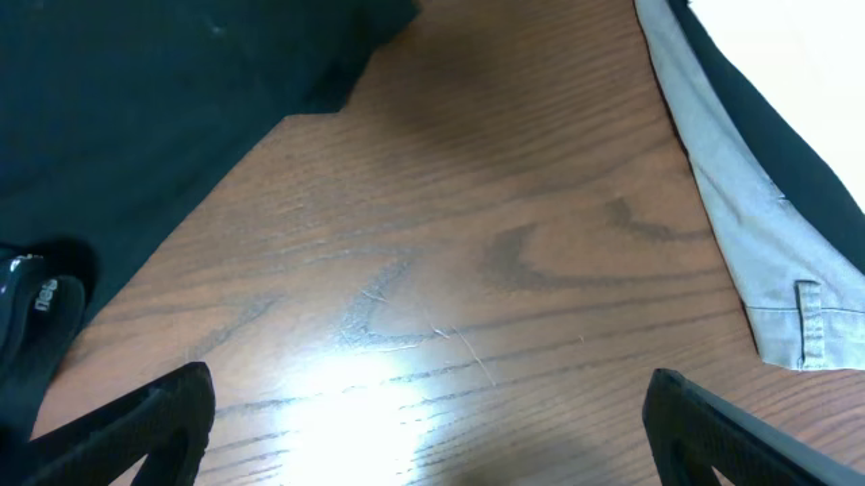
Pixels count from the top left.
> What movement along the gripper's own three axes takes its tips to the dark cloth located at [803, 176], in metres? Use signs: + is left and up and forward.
-0.198, 0.007, 0.154
